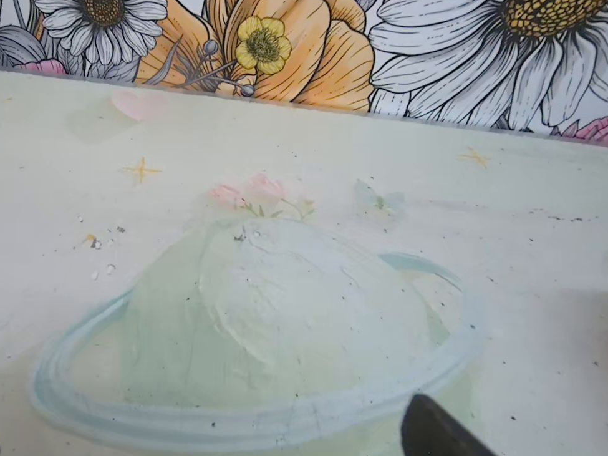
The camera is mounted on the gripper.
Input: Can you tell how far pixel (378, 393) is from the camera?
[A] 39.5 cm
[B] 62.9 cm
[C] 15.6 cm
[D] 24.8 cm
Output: [D]
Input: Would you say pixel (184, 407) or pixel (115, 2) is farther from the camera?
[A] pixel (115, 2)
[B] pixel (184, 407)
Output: [A]
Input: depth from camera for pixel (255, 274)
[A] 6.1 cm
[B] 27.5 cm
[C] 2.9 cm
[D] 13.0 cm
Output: [B]
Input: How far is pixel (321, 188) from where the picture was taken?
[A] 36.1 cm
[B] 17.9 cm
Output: [A]
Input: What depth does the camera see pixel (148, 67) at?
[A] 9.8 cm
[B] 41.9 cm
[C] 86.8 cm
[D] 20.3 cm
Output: [B]
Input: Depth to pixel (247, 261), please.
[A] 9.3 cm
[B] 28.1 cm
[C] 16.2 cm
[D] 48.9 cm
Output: [B]
